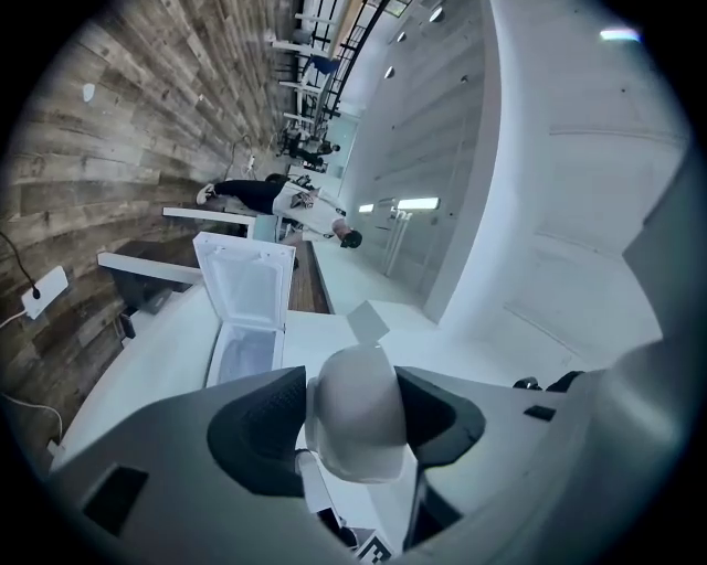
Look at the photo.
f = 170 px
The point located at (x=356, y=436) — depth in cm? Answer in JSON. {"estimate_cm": 7.1}
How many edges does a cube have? 12 edges
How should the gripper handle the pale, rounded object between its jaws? Keep a gentle, even squeeze on both sides so it doesn't slip or get crushed.
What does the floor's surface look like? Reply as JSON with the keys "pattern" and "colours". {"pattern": "wood planks", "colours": ["brown", "grey"]}
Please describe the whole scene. This is a sideways fisheye view of a large indoor room with a white ceiling, bright lights and white tables. A two-jawed gripper holds a pale, rounded object, and an open white container sits beyond it. People can be seen further back in the room.
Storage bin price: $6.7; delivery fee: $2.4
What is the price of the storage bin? $6.7
